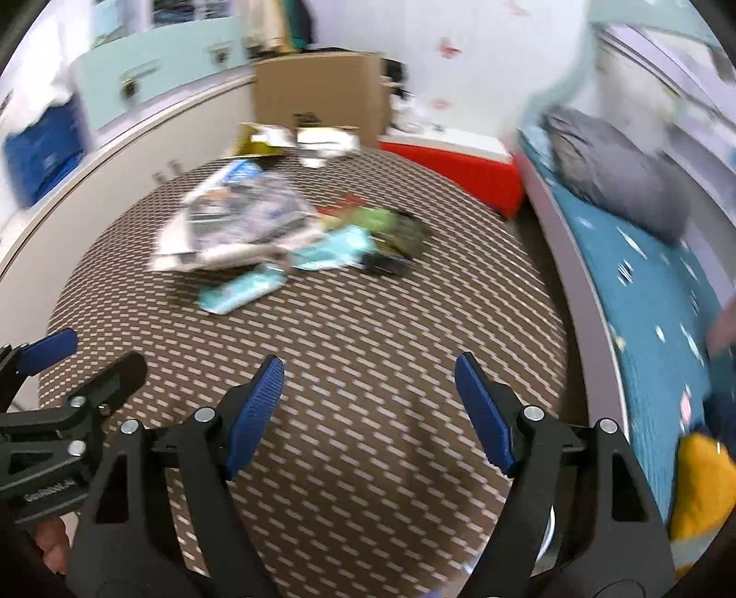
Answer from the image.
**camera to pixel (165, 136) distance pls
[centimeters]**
around 54.6 centimeters

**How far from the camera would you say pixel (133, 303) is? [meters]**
around 0.202 meters

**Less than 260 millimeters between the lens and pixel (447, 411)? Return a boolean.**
true

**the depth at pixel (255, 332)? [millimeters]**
around 193 millimeters

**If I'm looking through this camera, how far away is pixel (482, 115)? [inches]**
around 52.9 inches

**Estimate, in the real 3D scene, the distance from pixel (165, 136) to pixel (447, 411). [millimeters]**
around 865 millimeters

